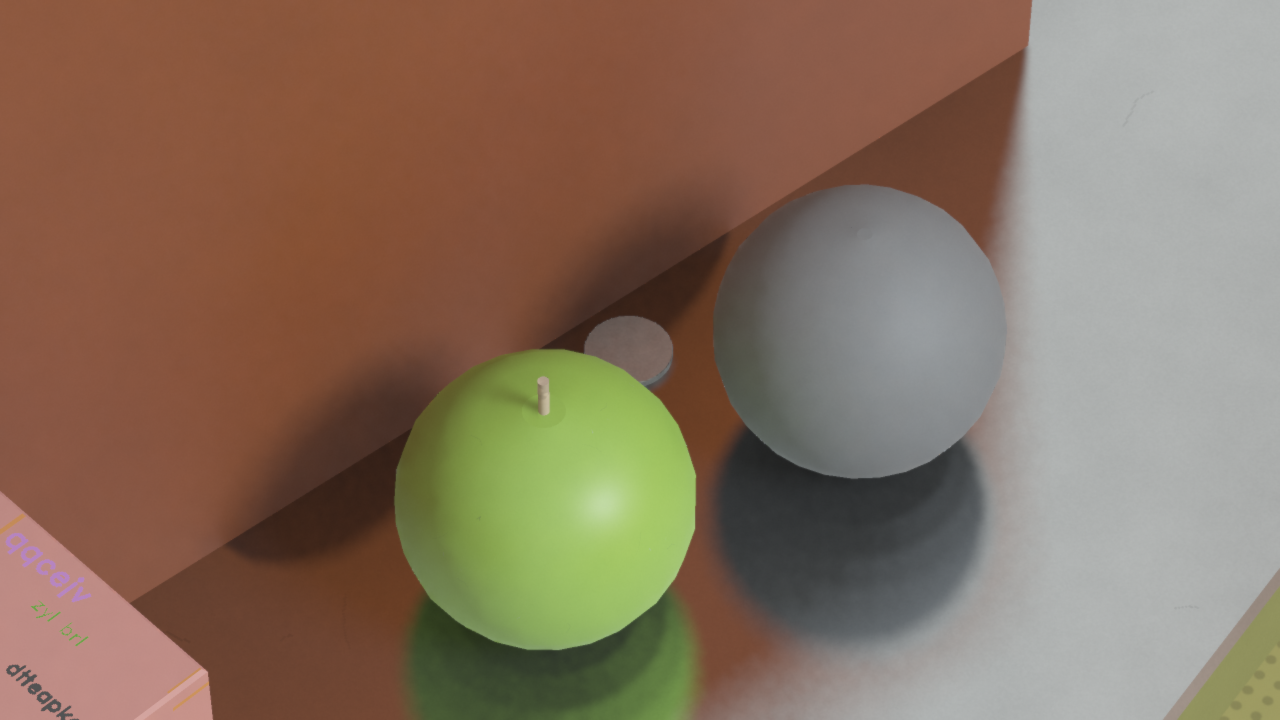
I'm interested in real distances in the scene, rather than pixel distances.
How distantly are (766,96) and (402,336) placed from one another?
108mm

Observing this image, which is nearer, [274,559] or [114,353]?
[114,353]

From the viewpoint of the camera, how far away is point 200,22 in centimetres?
103.6

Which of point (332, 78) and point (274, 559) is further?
point (274, 559)

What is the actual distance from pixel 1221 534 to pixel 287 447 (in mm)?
213

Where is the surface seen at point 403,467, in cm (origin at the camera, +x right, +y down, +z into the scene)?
(-5.2, 2.4, 112.1)

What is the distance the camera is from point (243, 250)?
3.594ft

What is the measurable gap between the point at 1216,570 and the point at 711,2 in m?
0.172

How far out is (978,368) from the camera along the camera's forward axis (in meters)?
1.140

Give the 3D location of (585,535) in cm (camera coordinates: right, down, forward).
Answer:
(-1.2, 3.8, 110.0)

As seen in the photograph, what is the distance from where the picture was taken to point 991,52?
4.109 feet

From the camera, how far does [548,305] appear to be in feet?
3.904

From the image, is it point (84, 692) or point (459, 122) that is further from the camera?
point (459, 122)

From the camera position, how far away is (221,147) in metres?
1.067

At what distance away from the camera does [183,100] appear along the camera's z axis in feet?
3.441

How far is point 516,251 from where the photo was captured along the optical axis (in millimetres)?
1167

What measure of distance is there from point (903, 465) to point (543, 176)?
0.104m
